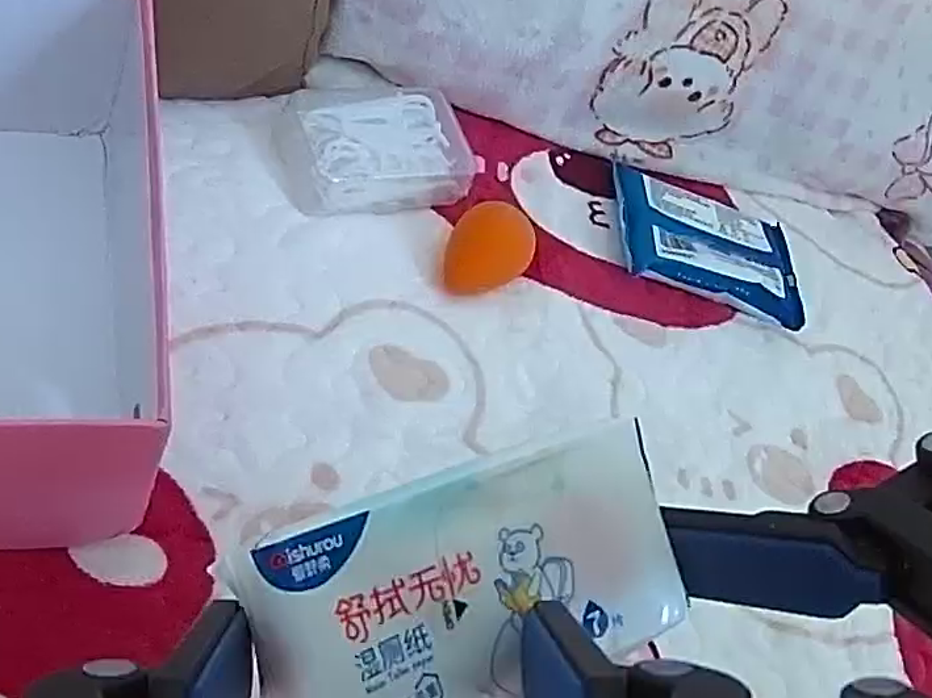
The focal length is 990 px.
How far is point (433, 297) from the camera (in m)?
0.468
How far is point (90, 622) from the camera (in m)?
0.344
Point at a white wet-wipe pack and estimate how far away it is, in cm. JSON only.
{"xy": [388, 609], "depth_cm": 14.8}
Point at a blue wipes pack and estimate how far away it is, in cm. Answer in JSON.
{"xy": [688, 241], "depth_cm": 52.2}
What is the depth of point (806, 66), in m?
0.525
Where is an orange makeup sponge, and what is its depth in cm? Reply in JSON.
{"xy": [490, 247], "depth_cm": 46.2}
